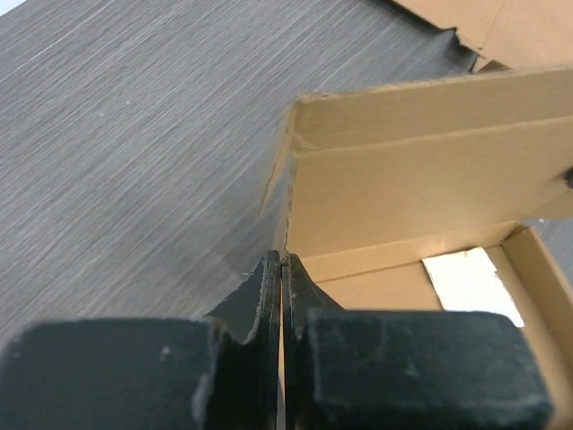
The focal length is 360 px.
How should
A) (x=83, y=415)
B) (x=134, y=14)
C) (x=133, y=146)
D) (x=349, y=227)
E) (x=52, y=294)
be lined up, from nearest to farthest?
(x=83, y=415), (x=349, y=227), (x=52, y=294), (x=133, y=146), (x=134, y=14)

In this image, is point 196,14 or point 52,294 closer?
point 52,294

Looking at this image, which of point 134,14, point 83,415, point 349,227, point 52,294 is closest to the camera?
point 83,415

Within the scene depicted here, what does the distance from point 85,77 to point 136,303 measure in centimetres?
17.1

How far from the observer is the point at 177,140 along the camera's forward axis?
0.265m

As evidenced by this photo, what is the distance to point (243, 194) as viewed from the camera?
0.264 meters

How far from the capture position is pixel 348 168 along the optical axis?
5.66 inches

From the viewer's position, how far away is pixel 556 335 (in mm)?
261

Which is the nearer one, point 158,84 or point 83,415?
point 83,415

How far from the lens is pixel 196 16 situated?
289 mm

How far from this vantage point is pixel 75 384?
0.099 ft

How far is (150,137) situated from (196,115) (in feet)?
0.126

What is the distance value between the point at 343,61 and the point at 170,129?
0.504 ft

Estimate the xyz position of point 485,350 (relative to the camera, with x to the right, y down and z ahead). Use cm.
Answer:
(1.8, 1.2, 3.2)

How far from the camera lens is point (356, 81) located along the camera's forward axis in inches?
11.73

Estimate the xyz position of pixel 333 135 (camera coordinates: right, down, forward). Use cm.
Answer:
(1.6, -2.7, 12.0)

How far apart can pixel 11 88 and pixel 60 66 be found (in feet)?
0.119

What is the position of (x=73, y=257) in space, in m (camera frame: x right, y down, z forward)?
(-0.143, 0.029, 0.238)

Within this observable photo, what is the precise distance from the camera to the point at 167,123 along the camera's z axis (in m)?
0.267

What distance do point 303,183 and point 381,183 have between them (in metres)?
0.039

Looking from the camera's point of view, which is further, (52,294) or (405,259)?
(405,259)

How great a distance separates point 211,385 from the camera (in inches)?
1.28

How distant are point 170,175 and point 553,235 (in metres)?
0.313
